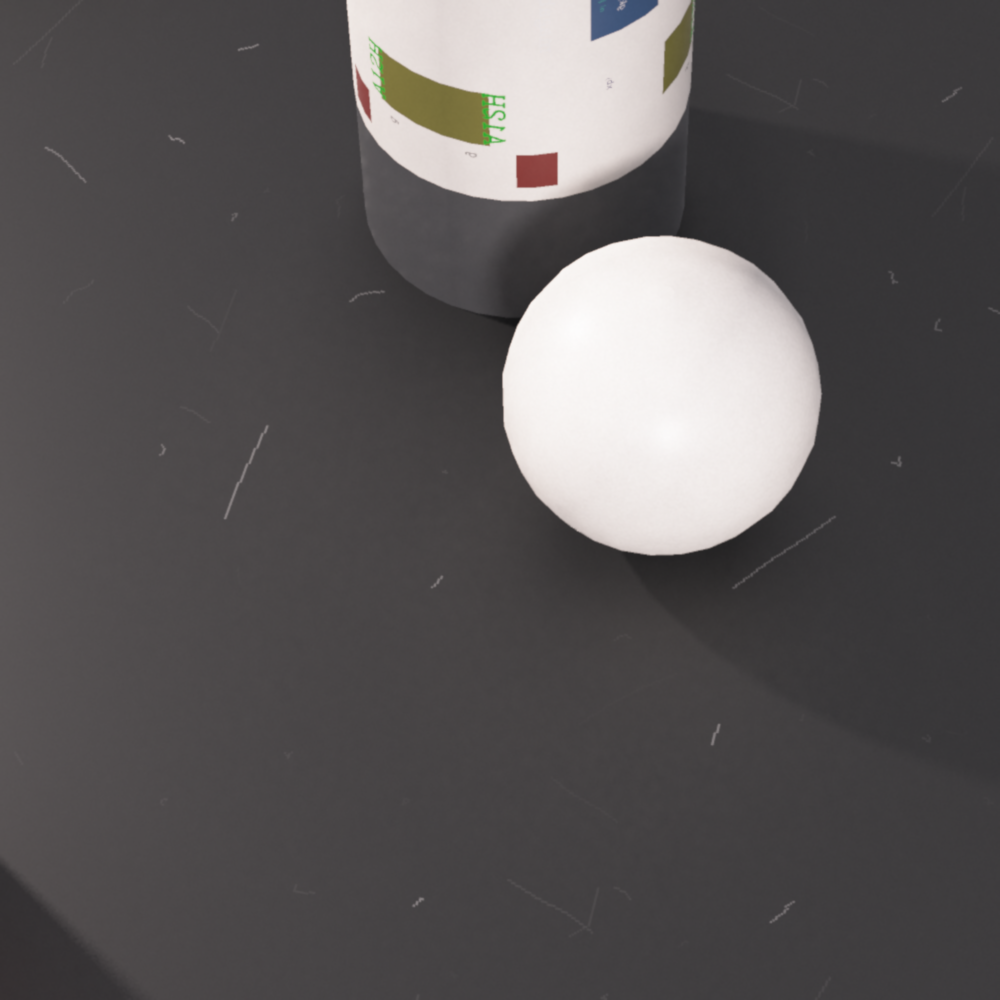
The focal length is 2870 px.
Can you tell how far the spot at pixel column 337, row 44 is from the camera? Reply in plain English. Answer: From the lens, the spot at pixel column 337, row 44 is about 711mm away.
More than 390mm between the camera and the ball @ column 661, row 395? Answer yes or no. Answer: yes
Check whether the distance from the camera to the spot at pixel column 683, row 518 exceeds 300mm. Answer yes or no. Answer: yes
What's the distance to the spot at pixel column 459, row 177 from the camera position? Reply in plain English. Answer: Along the camera's viewing axis, the spot at pixel column 459, row 177 is 624mm out.
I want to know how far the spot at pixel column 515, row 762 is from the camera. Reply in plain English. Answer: From the viewpoint of this photo, the spot at pixel column 515, row 762 is 589mm away.
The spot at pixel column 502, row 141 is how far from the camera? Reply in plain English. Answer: The spot at pixel column 502, row 141 has a depth from the camera of 611mm.
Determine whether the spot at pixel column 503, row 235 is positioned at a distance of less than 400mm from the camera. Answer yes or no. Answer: no
